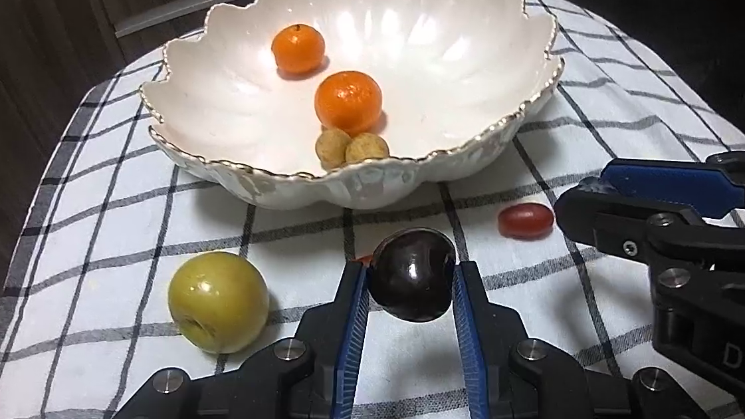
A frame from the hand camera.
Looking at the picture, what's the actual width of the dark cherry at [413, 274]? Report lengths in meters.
I'd estimate 0.024 m.
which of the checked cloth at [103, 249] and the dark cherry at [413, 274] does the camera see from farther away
The checked cloth is the farther one.
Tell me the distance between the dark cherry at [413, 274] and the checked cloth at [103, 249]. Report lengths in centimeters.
Best guess: 23.0 cm.
